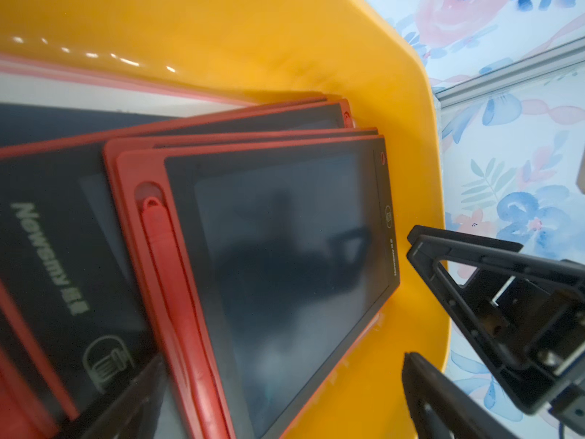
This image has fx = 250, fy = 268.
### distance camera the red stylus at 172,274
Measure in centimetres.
9.5

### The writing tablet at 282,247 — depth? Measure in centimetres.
13.3

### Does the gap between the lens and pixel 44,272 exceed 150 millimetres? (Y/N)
N.

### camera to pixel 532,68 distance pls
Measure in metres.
0.478

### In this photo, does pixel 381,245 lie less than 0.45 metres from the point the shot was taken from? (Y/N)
Y.

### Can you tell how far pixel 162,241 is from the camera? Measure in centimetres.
9.3

